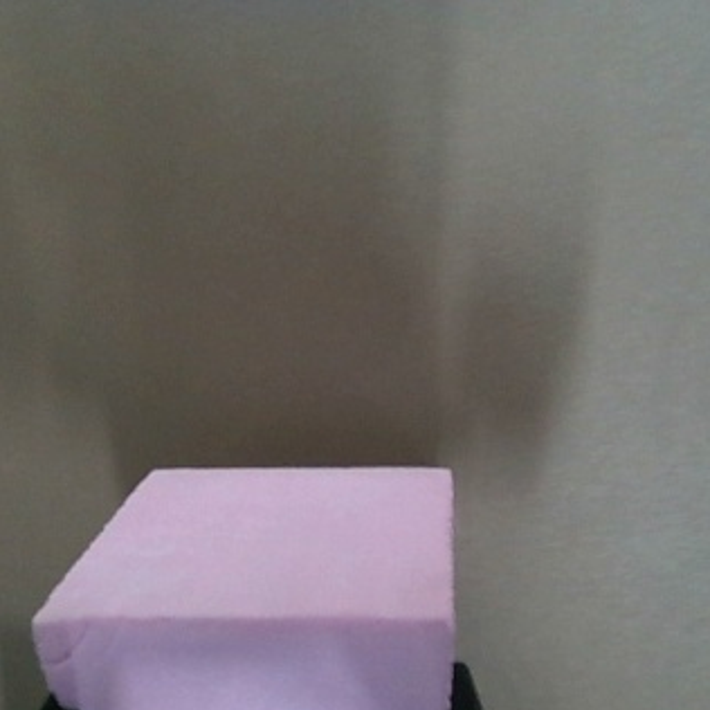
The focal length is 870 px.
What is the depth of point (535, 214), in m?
0.175
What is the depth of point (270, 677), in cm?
12.4
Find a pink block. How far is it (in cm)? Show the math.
Position in the image: (246, 639)
Edges: (59, 701), (445, 701)
Size in pixels = 445 - 59 = 386 px
Actual size ≈ 5.7 cm
Distance from the camera = focal length · actual size / size in pixels = 870 · 5.7 / 386 = 12.8 cm
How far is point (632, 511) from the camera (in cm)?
18.5
